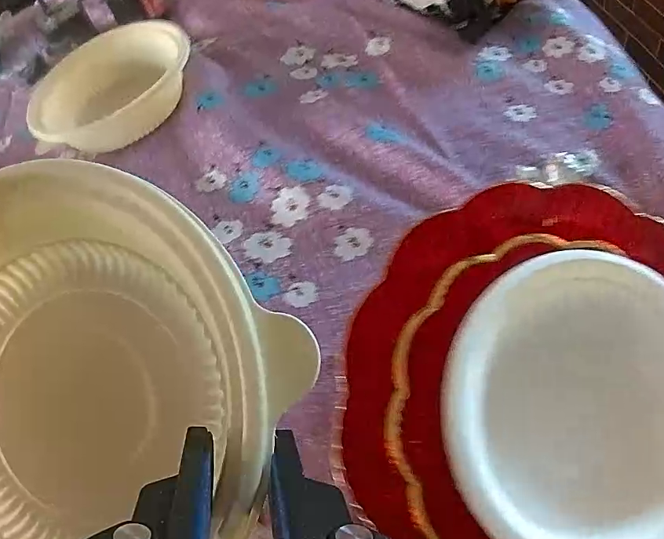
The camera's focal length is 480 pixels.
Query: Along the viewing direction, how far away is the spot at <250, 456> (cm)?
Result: That's 9.9 cm.
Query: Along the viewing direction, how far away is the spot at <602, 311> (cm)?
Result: That's 19.4 cm.
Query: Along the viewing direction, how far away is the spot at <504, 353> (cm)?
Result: That's 18.9 cm.
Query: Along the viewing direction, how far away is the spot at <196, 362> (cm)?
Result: That's 13.2 cm.
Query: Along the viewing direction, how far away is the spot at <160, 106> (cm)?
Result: That's 33.5 cm.
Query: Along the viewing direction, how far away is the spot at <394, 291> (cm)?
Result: That's 20.8 cm.
